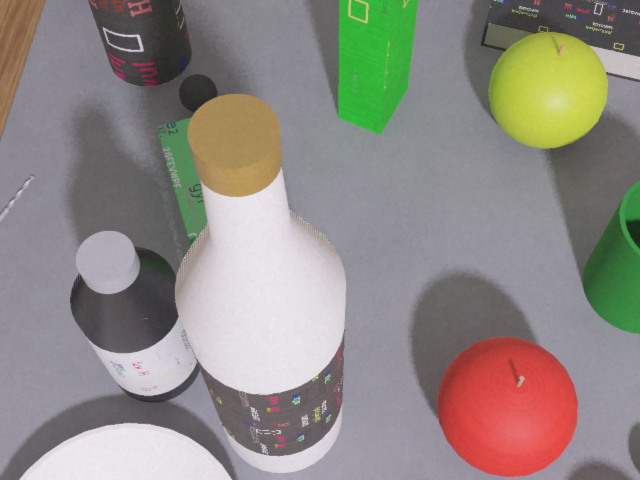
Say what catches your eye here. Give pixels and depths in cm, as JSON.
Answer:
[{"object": "bottle", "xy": [132, 317], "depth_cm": 44.6}]

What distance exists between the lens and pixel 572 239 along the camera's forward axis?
23.41 inches

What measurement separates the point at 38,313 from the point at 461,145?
0.33 m

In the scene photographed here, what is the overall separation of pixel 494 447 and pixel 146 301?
0.21 meters

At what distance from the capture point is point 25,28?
1.96 meters

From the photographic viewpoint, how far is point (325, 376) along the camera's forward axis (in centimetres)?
40.4

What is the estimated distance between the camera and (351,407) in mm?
538

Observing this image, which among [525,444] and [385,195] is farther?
[385,195]

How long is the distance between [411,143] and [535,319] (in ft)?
0.54

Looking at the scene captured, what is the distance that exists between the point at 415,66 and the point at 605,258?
23.2 centimetres

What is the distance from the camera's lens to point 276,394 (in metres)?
0.39

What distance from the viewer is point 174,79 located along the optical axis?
2.180 ft

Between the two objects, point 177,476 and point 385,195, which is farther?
point 385,195

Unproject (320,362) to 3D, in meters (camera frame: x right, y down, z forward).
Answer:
(0.000, 0.055, 0.382)

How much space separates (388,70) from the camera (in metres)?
0.58

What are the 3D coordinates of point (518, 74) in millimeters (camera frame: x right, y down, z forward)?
(137, -114, 581)

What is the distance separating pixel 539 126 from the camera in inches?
22.99

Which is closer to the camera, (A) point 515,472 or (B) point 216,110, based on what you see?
(B) point 216,110
